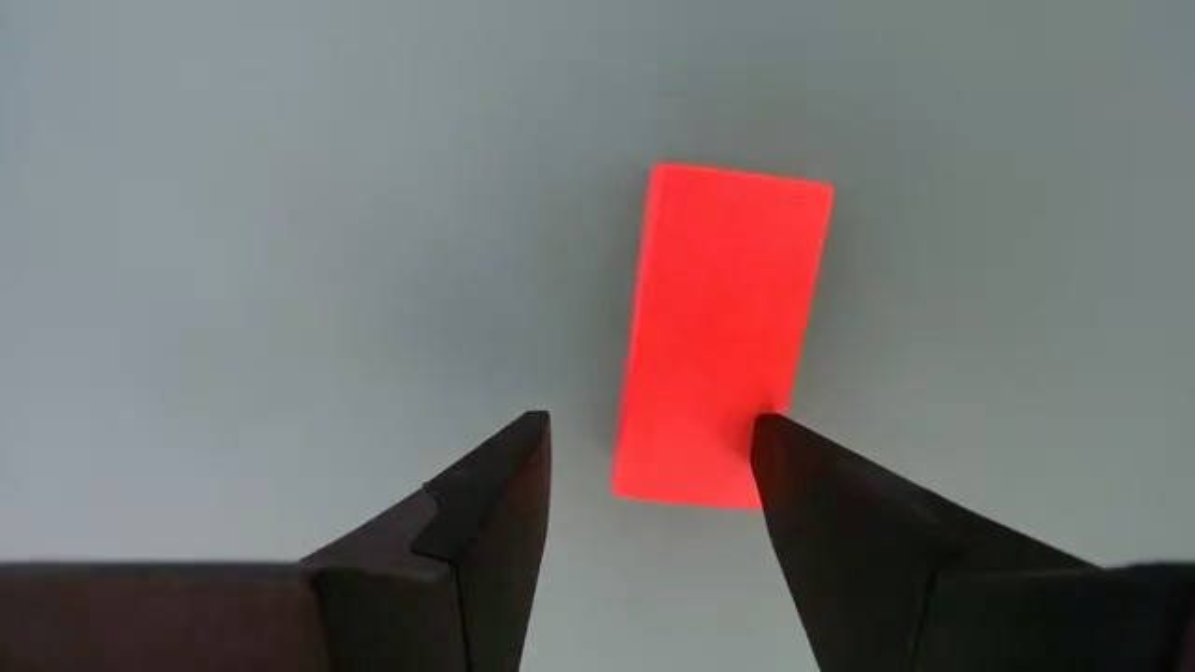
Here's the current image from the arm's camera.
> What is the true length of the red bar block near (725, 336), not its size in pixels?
around 6.4 centimeters
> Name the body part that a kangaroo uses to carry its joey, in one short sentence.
A kangaroo carries its joey in its pouch.
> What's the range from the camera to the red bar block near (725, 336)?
around 11.2 centimeters
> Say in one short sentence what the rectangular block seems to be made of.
It seems to be made of smooth plastic or painted wood.
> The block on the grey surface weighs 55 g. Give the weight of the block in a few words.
55 g
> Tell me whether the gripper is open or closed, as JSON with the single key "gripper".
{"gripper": "open"}
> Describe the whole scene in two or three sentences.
A bright red rectangular block lies on a plain grey surface. Two dark gripper fingers reach in from the bottom of the view, and the right one overlaps a corner of the block. Nothing else is on the visible part of the surface.
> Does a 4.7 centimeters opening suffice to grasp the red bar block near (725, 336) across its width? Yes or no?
yes
